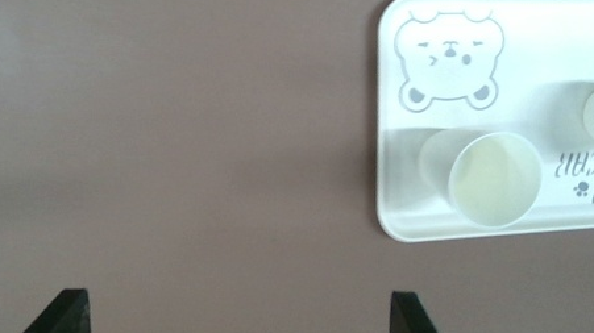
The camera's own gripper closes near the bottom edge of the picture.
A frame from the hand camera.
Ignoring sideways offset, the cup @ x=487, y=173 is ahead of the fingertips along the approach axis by 27 cm.
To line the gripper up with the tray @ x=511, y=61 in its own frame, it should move 23 cm to the right and 9 cm up.
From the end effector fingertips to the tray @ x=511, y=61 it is 40 cm.
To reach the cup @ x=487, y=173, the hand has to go right.
